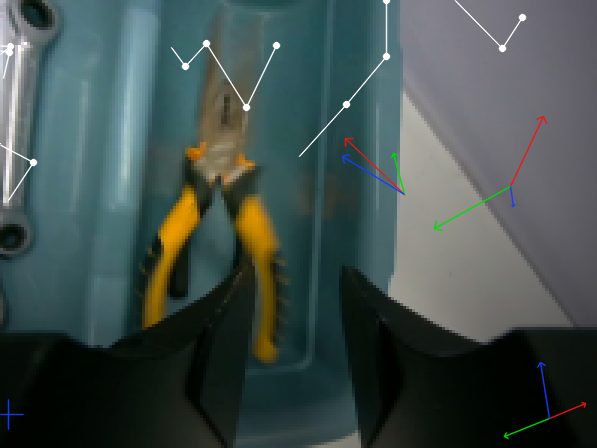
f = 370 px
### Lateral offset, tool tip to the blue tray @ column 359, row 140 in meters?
Right by 0.035 m

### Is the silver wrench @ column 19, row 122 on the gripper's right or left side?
Left

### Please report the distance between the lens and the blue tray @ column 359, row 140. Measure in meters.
0.207 m

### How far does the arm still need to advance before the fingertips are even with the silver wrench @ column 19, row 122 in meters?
0.080 m

